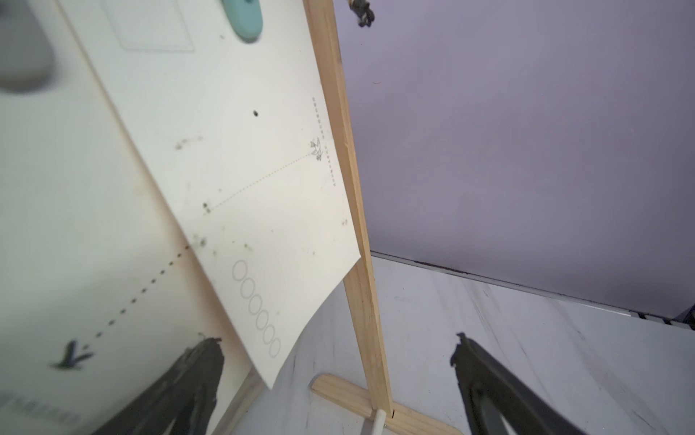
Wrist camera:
how far ahead along the gripper direction is the teal-pinned end card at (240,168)
Measure in inches. -> 1.4in
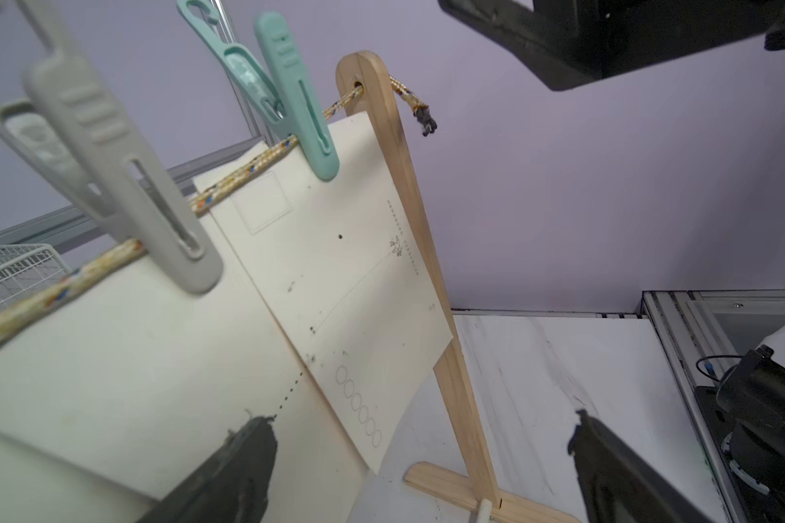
how far ahead along the gripper direction is the teal clothespin at (296,98)
Measure in inches. -> 3.0in
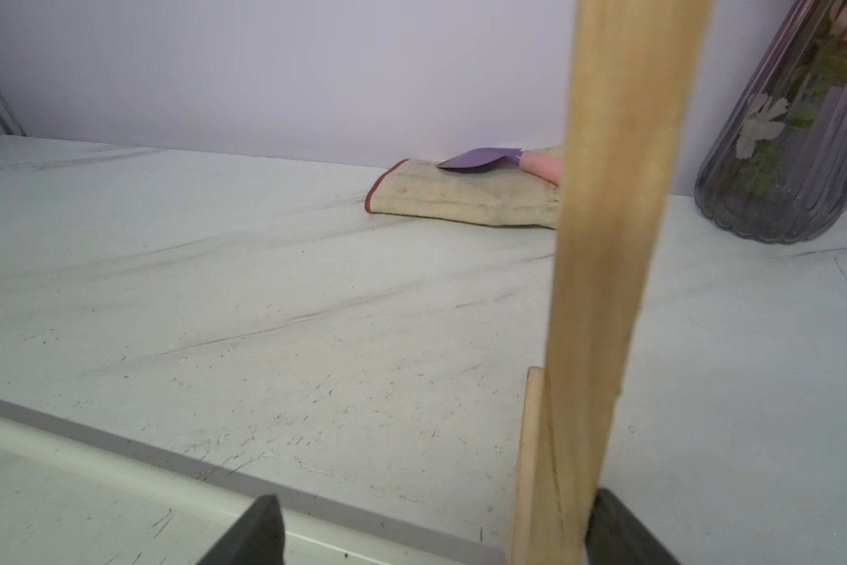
how far ahead along the gripper direction is the white rod at (33,448)
Measure in inches. -> 4.1in
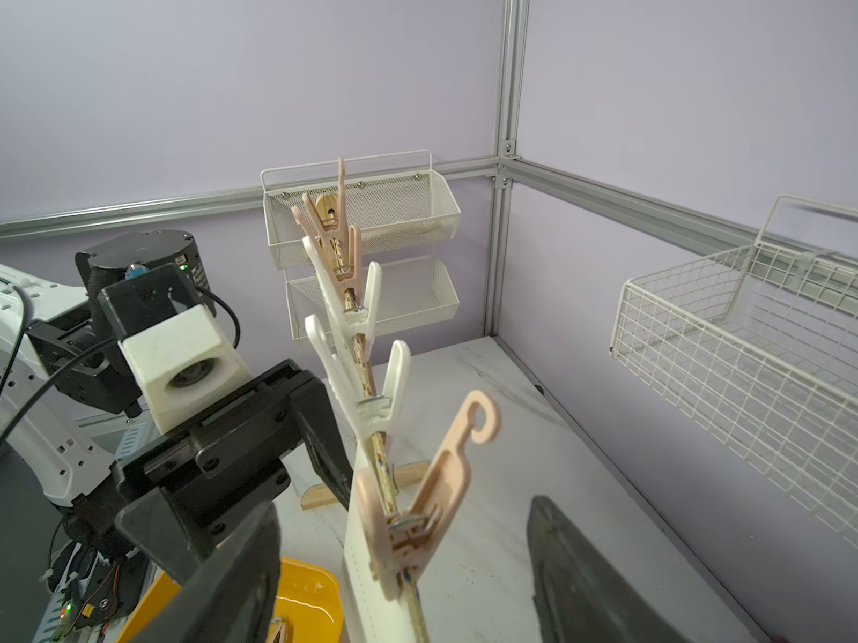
how far ahead along the gripper direction is the pink clothespin at (414,511)
Measure in inches. -> 0.6in
